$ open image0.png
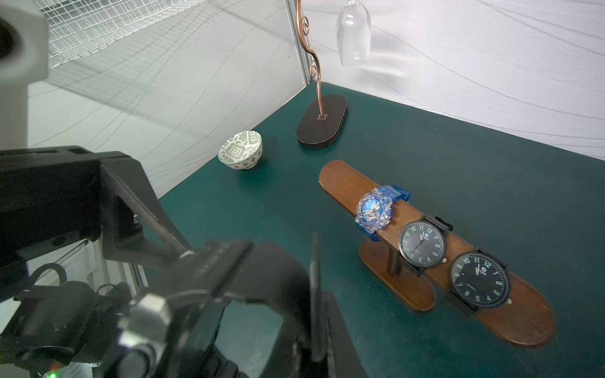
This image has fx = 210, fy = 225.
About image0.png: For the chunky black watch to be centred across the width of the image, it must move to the left.
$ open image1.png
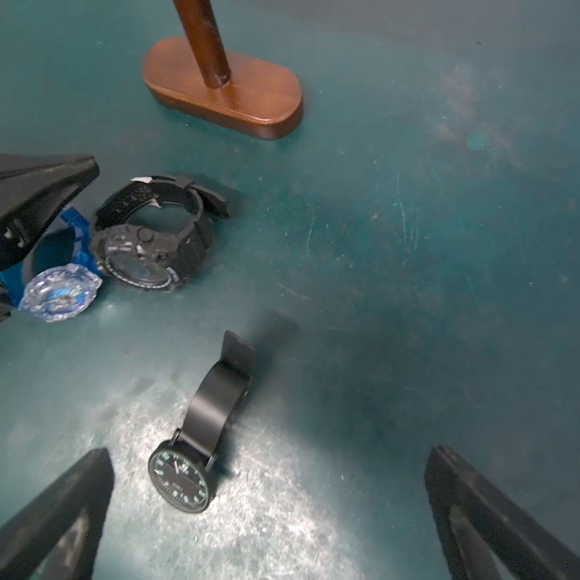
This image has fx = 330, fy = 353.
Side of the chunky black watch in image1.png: left.
